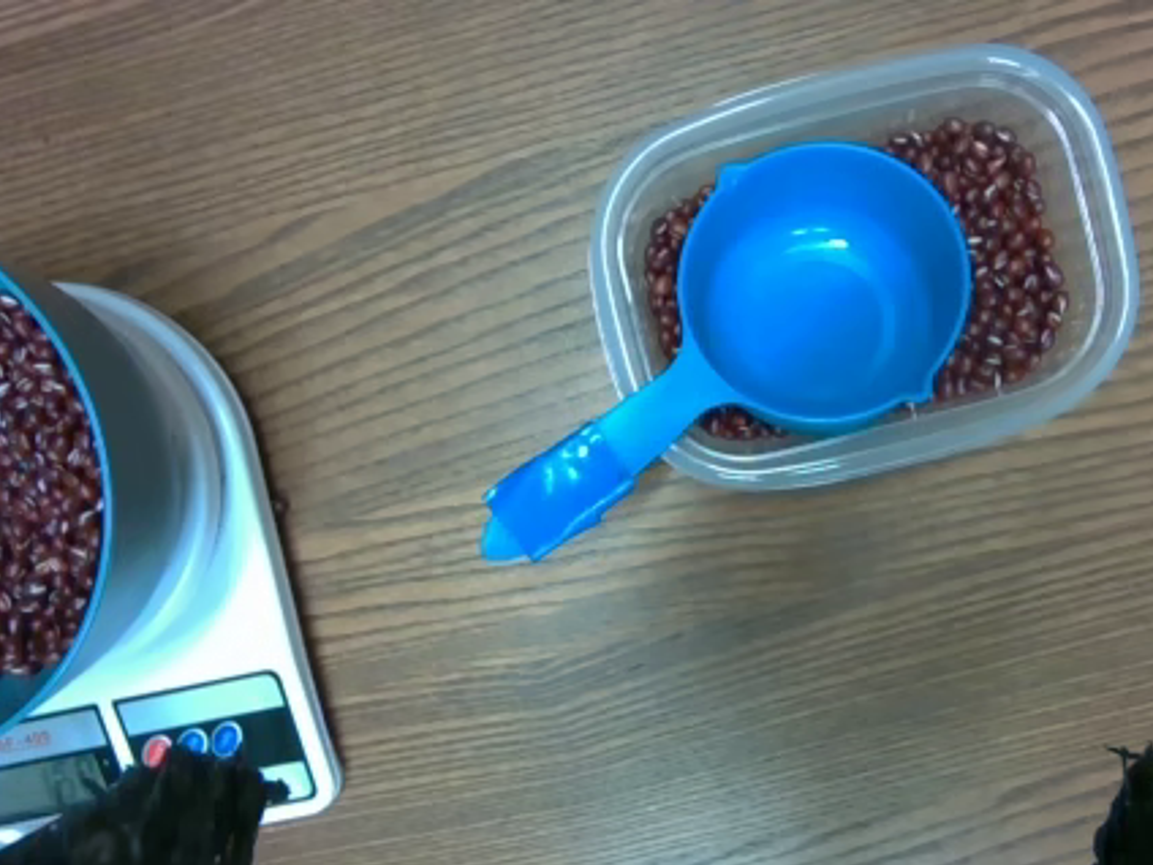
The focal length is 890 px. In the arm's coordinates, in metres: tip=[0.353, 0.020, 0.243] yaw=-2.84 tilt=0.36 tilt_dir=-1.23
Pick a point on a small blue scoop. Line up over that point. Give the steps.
Small blue scoop: at (822, 286)
Where the gripper would land: (699, 529)
Gap right in the picture ≈ 0.042 m
Gap up in the picture ≈ 0.089 m
Picture right, in the arm's axes = (cos(yaw), sin(yaw)) = (cos(-2.84), sin(-2.84)) = (-0.955, -0.297)
Picture up, in the arm's axes = (-sin(yaw), cos(yaw)) = (0.297, -0.955)
Move = gap right × picture right + gap up × picture up = 0.042 × (-0.955, -0.297) + 0.089 × (0.297, -0.955) = (-0.014, -0.097) m
Goal = tip + move = (0.353, 0.020) + (-0.014, -0.097) = (0.339, -0.077) m
Length of the move = √((-0.014)² + (-0.097)²) = 0.098 m
Already lined up (within 0.02 m)? 0.098 ≥ 0.02, so no
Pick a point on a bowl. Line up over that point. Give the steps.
Bowl: at (993, 82)
Where the gripper would land: (699, 529)
Gap right in the picture ≈ 0.089 m
Gap up in the picture ≈ 0.143 m
Picture right, in the arm's axes = (cos(yaw), sin(yaw)) = (cos(-2.84), sin(-2.84)) = (-0.955, -0.297)
Picture up, in the arm's axes = (-sin(yaw), cos(yaw)) = (0.297, -0.955)
Move = gap right × picture right + gap up × picture up = 0.089 × (-0.955, -0.297) + 0.143 × (0.297, -0.955) = (-0.043, -0.163) m
Goal = tip + move = (0.353, 0.020) + (-0.043, -0.163) = (0.310, -0.143) m
Length of the move = √((-0.043)² + (-0.163)²) = 0.169 m
Already lined up (within 0.02 m)? 0.169 ≥ 0.02, so no
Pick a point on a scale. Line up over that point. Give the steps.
Scale: at (199, 681)
Where the gripper would land: (699, 529)
Gap right in the picture ≈ -0.191 m
Gap up in the picture ≈ -0.057 m
Picture right, in the arm's axes = (cos(yaw), sin(yaw)) = (cos(-2.84), sin(-2.84)) = (-0.955, -0.297)
Picture up, in the arm's axes = (-sin(yaw), cos(yaw)) = (0.297, -0.955)
Move = gap right × picture right + gap up × picture up = -0.191 × (-0.955, -0.297) + (-0.057) × (0.297, -0.955) = (0.165, 0.111) m
Goal = tip + move = (0.353, 0.020) + (0.165, 0.111) = (0.518, 0.131) m
Length of the move = √(0.165² + 0.111²) = 0.199 m
Already lined up (within 0.02 m)? 0.199 ≥ 0.02, so no
